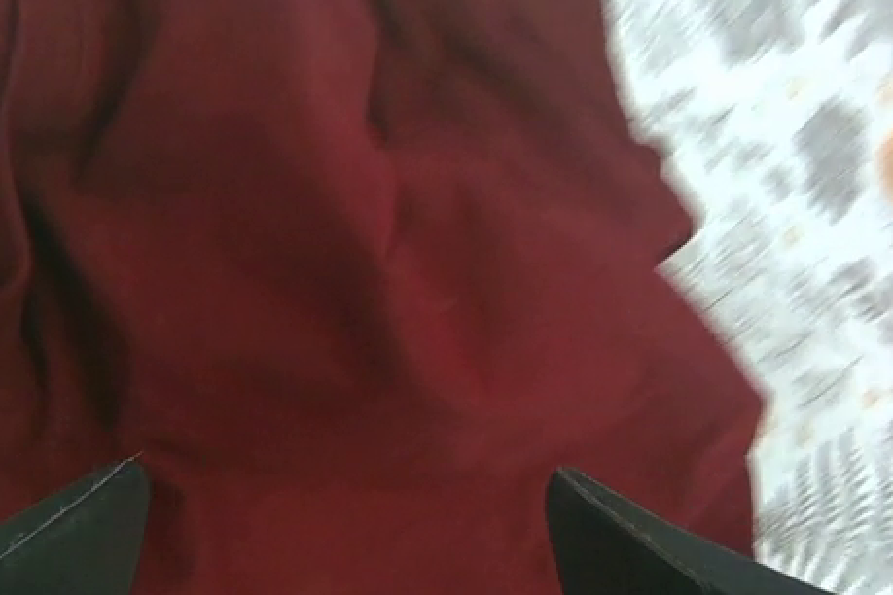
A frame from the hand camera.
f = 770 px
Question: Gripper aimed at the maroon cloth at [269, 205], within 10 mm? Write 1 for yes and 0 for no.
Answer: 0

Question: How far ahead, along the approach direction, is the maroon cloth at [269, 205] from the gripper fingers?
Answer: 10.7 cm or so.

